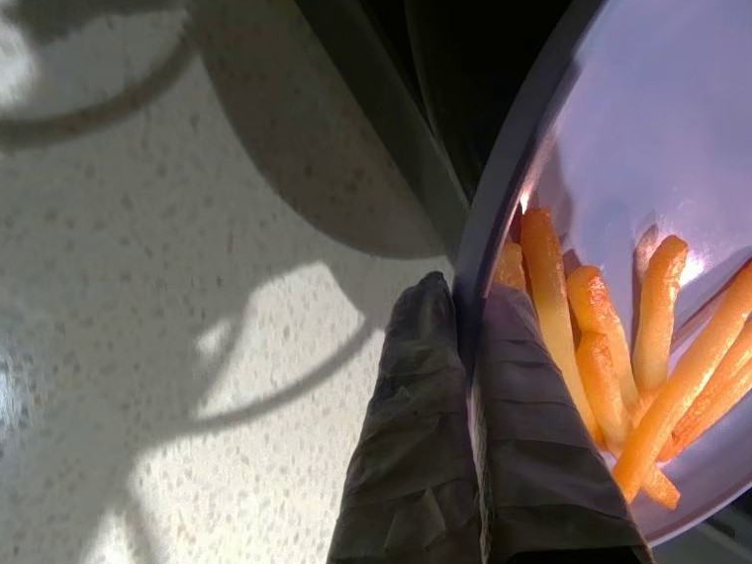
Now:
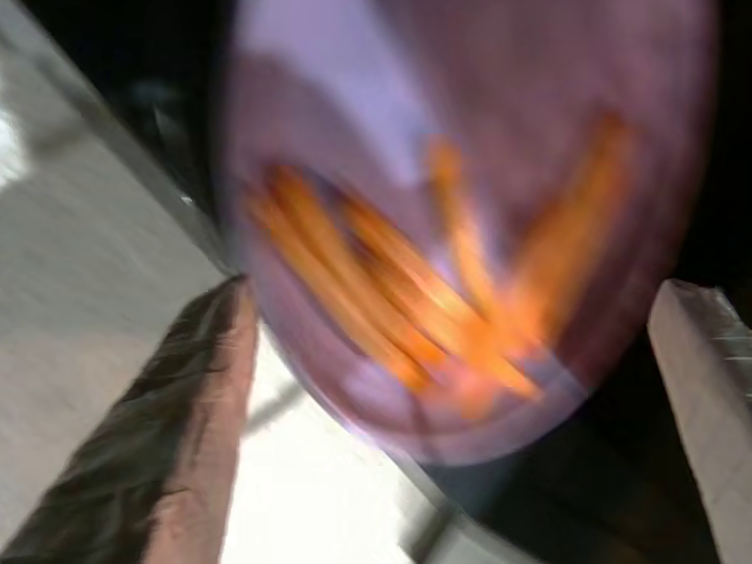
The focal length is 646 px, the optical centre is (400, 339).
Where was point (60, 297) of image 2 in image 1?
[224, 177]
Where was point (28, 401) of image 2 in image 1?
[187, 287]
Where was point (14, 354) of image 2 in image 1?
[177, 236]
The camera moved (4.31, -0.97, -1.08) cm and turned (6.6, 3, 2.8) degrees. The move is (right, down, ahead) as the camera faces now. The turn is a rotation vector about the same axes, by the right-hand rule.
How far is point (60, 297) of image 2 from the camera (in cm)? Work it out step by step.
In image 1: (224, 177)
Lens distortion: small
With the camera's turn undone = (224, 177) rotated by (-6.6, -3, -2.8) degrees = (185, 262)
Shift in x = 185 − 60 = 125 px
Pixels from centre = 185 − 400 = -215 px
Depth = (focal length × move right − pixels from centre × move ahead) / shift = (646 × 4.31 − (-215) × (-1.08)) / 125 = (2784.26 − 232.2) / 125 = 2552.06 / 125 = 20.4 cm
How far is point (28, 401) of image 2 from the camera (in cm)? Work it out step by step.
In image 1: (187, 287)
Lens distortion: small
With the camera's turn undone = (187, 287) rotated by (-6.6, -3, -2.8) degrees = (149, 373)
Shift in x = 149 − 28 = 121 px
Pixels from centre = 149 − 400 = -251 px
Depth = (focal length × move right − pixels from centre × move ahead) / shift = (646 × 4.31 − (-251) × (-1.08)) / 121 = (2784.26 − 271.08) / 121 = 2513.18 / 121 = 20.8 cm
